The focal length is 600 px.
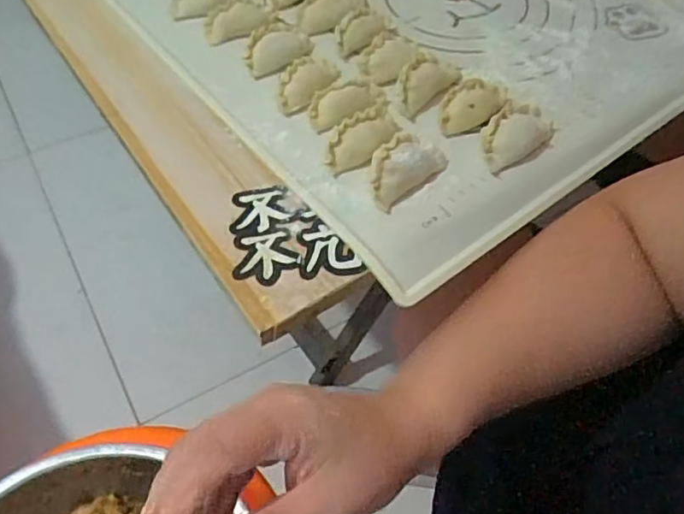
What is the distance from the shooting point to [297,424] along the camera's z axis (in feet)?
0.835

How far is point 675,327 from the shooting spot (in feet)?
1.168

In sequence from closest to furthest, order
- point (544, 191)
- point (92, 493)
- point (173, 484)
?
point (173, 484), point (544, 191), point (92, 493)

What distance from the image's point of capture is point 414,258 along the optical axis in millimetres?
350

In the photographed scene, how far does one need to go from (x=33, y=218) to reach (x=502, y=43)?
1.003 m

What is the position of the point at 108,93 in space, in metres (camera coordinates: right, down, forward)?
(-0.163, -0.114, 0.421)

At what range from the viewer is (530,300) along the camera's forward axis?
1.078 ft

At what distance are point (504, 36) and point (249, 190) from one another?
0.248m

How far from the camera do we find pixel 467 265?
0.356m

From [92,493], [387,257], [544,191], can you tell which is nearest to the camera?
[387,257]

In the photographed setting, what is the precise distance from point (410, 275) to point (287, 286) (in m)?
0.071

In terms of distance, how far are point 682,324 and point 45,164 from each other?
1122 mm

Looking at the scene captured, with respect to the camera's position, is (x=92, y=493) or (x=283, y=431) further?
(x=92, y=493)

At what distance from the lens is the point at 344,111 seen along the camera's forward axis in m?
0.408

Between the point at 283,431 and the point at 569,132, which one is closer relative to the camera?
the point at 283,431

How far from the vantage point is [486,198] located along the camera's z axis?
1.227 ft

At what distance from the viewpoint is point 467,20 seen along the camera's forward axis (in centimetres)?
49.0

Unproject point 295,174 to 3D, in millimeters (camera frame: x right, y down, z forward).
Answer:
(-29, -52, 381)

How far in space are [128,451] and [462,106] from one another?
33.3 cm

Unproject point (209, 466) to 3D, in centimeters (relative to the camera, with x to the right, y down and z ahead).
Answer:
(-5.0, 8.0, 23.0)

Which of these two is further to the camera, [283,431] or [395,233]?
[395,233]

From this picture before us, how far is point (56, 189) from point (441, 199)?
1.012 m

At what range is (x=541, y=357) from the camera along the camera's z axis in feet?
1.072
